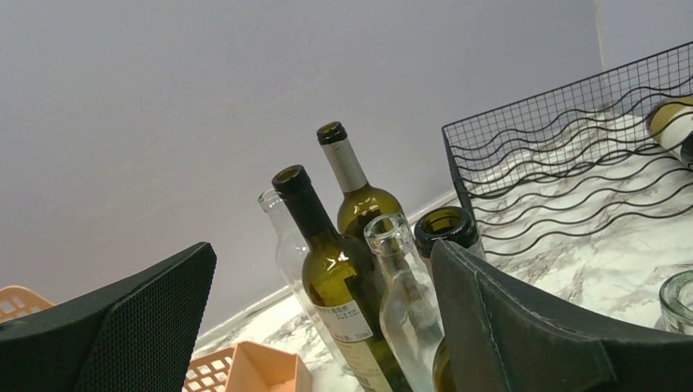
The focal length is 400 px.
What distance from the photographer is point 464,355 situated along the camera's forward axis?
0.114 meters

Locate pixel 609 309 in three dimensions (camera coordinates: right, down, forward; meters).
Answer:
(0.286, 0.123, 0.438)

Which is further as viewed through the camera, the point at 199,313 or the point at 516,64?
the point at 516,64

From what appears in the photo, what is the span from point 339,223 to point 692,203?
45.7 cm

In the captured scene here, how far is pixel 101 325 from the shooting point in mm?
77

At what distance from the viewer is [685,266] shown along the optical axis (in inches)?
17.52

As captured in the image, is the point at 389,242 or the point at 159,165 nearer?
the point at 389,242

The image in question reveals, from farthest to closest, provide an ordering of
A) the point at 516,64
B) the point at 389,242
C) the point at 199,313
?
the point at 516,64
the point at 389,242
the point at 199,313

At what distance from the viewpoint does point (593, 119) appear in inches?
31.47

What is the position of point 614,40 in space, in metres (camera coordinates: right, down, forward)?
(0.507, -0.295, 0.766)

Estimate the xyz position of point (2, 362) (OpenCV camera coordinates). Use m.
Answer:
(-0.047, 0.023, 0.054)

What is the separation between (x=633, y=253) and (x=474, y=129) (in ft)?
1.156

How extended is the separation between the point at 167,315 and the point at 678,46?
848 millimetres

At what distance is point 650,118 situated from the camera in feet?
2.010

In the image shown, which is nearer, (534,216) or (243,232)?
(534,216)

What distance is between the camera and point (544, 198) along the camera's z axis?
25.38 inches

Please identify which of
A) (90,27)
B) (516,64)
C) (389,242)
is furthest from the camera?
(516,64)

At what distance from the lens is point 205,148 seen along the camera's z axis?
2.011ft

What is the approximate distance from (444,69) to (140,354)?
69.5 centimetres

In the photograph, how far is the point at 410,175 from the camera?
74.9cm

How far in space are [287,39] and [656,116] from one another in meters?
0.559

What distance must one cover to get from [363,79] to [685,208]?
476 mm

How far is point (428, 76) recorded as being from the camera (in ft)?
2.279
